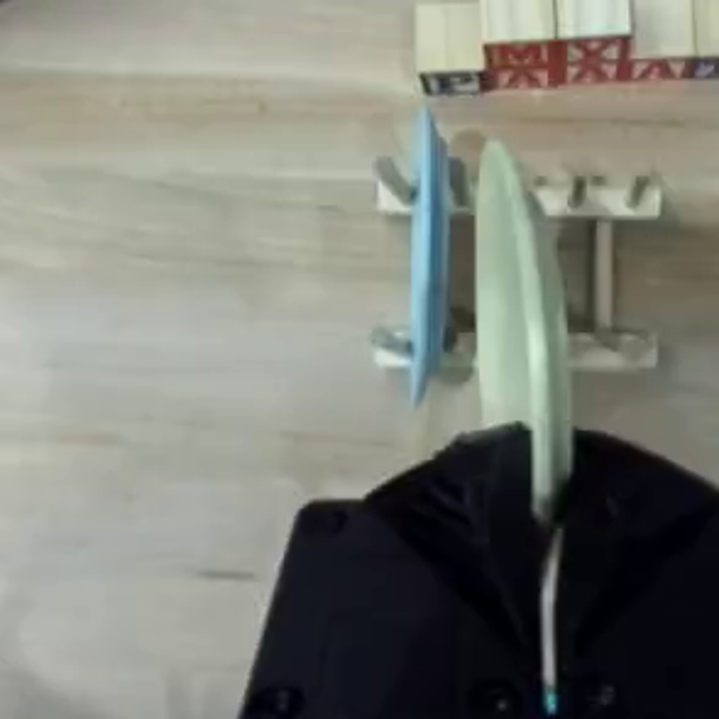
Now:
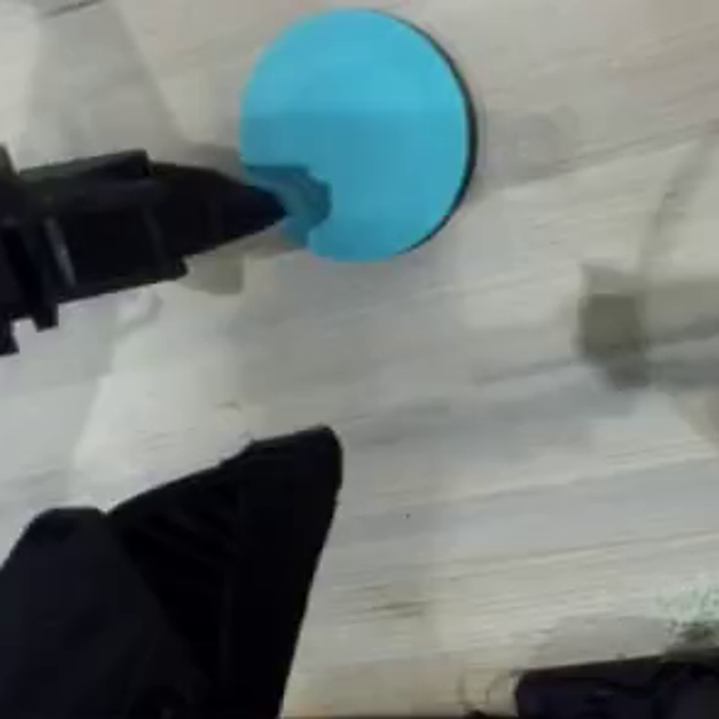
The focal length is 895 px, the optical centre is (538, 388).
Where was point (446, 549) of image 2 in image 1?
out of view
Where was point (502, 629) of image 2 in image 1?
out of view
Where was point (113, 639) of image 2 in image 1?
on the gripper
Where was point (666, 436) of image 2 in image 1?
out of view
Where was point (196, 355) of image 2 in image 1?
out of view
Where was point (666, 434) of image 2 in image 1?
out of view
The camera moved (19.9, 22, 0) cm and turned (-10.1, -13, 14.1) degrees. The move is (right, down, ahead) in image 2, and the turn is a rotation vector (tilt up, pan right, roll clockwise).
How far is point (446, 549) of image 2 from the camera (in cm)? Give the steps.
Same point in image 1: out of view, so can't triangulate
Depth: about 46.2 cm
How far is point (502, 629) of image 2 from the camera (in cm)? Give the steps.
Same point in image 1: out of view, so can't triangulate
Depth: about 46.5 cm
